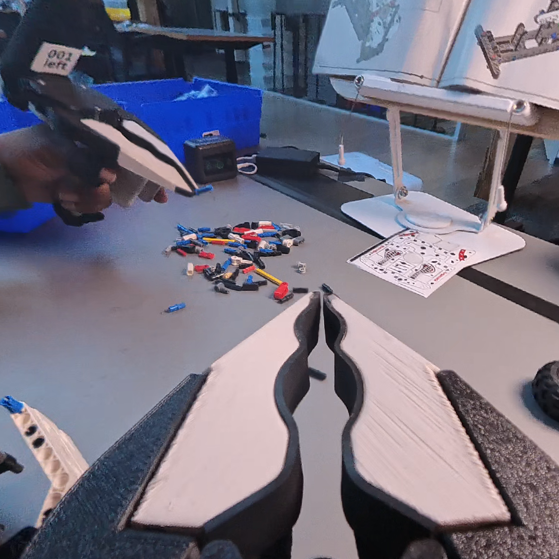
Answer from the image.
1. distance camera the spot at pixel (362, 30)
507 mm
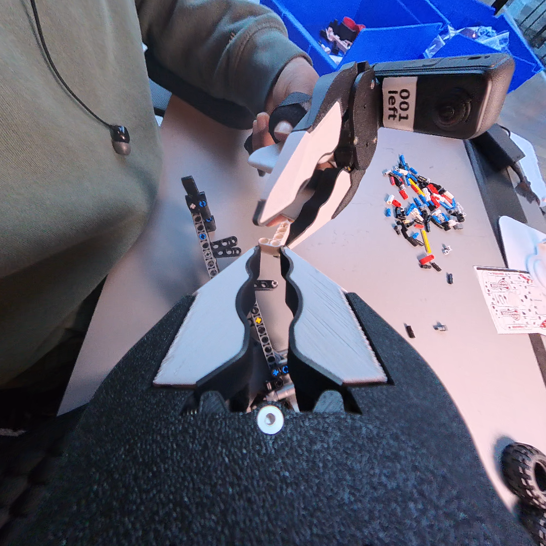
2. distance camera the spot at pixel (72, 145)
149 mm
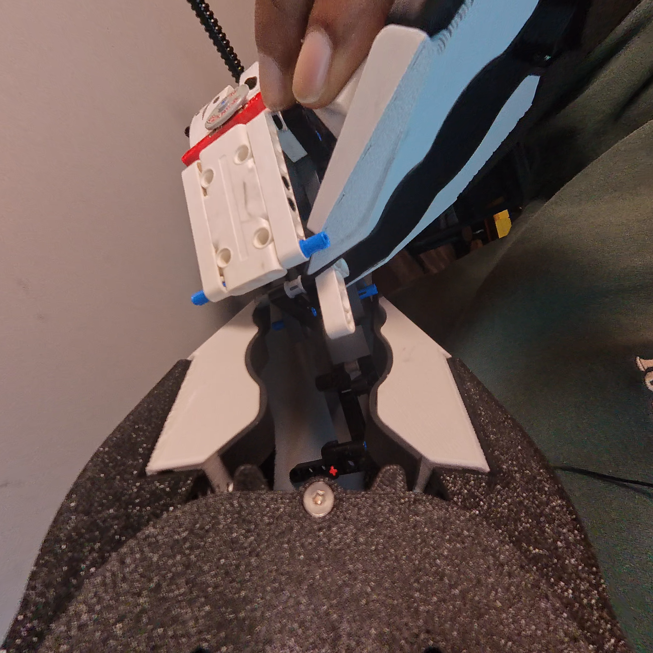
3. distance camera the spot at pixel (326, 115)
84 mm
